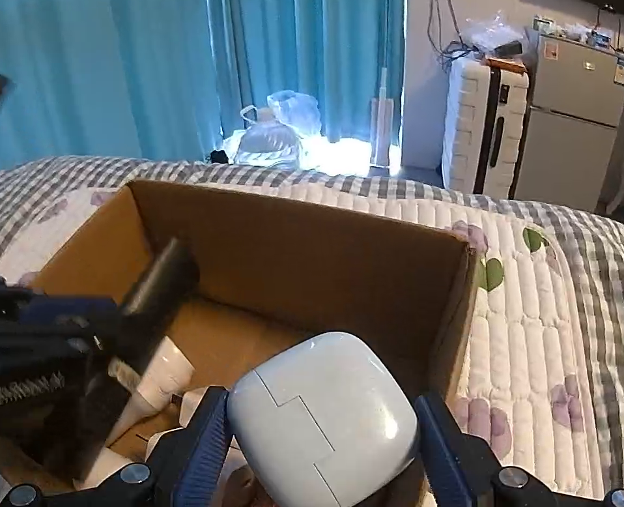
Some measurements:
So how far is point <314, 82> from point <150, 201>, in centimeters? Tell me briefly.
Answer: The distance of point <314, 82> from point <150, 201> is about 191.3 cm.
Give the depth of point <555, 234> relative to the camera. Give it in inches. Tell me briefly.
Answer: From where the picture was taken, point <555, 234> is about 12.7 in away.
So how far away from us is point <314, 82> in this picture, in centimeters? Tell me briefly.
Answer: Point <314, 82> sits 195.7 cm from the camera.
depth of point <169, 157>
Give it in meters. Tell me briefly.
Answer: Along the camera's viewing axis, point <169, 157> is 1.644 m out.
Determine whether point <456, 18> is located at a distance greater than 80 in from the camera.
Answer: No
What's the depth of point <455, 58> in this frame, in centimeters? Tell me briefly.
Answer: The z-distance from the camera to point <455, 58> is 143.3 cm.
